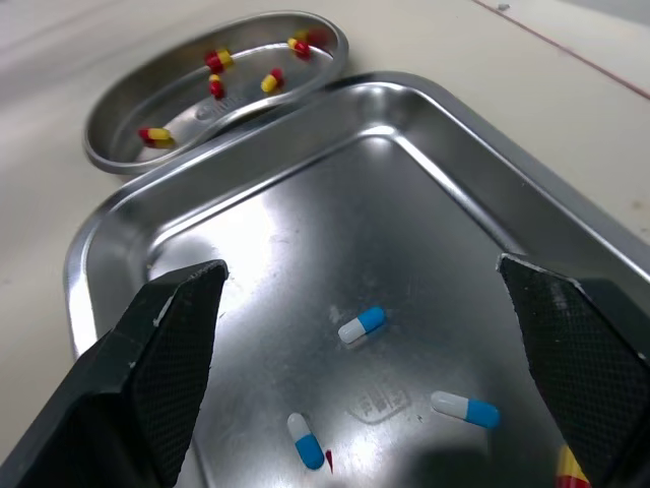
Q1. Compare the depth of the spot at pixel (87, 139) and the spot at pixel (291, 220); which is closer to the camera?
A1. the spot at pixel (291, 220)

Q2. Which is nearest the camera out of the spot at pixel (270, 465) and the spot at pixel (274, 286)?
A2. the spot at pixel (270, 465)

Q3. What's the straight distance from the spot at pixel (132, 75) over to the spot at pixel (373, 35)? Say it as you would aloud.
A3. eighteen centimetres

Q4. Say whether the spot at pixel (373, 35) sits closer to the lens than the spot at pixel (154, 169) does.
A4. no

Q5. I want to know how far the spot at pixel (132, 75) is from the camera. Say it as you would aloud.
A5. twenty-eight centimetres

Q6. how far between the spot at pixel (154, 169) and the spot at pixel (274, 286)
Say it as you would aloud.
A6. nine centimetres

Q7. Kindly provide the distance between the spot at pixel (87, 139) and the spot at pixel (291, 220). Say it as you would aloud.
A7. fifteen centimetres

